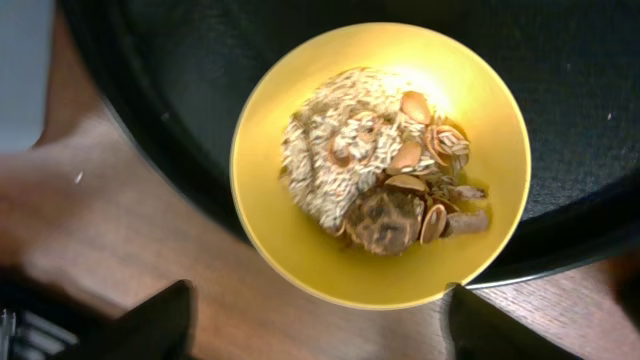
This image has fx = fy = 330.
Suppose the picture is rotated 270 degrees counterclockwise. Is the round tray at x=178, y=54 then in the top or bottom half?
Answer:
top
With x increasing rightward, is the step dx from the round tray at x=178, y=54 to the image centre positive?
Answer:
yes
